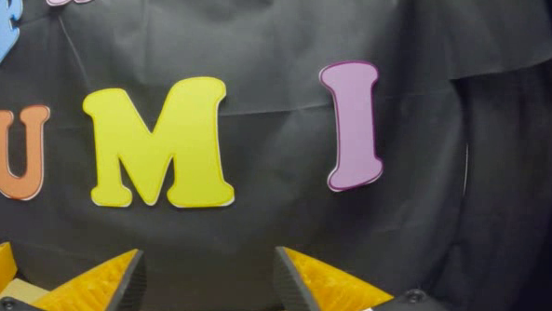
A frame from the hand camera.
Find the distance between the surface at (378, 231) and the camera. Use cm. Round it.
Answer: Approximately 72 cm
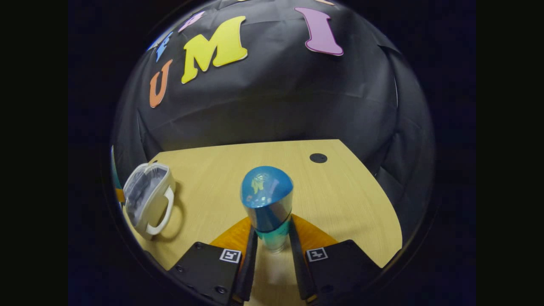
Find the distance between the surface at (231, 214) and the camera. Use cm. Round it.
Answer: Approximately 28 cm
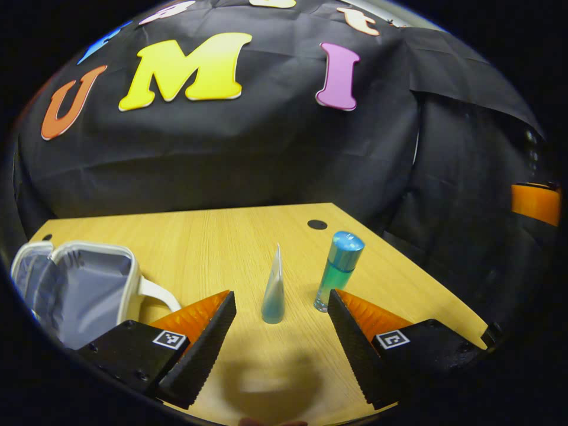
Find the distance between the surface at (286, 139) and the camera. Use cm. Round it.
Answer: Approximately 49 cm
